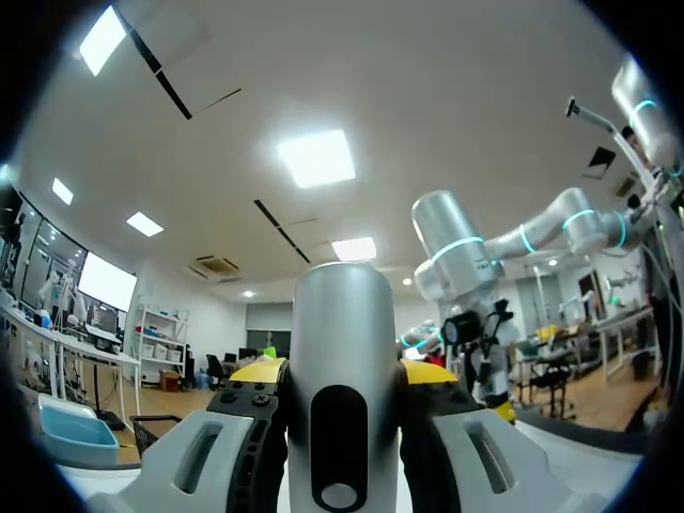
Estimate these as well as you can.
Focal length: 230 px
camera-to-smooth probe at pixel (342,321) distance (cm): 9
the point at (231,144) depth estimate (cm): 166
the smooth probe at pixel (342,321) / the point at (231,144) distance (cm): 220
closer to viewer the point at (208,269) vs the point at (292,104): point at (292,104)
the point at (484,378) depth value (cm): 23
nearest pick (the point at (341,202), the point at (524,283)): point at (341,202)
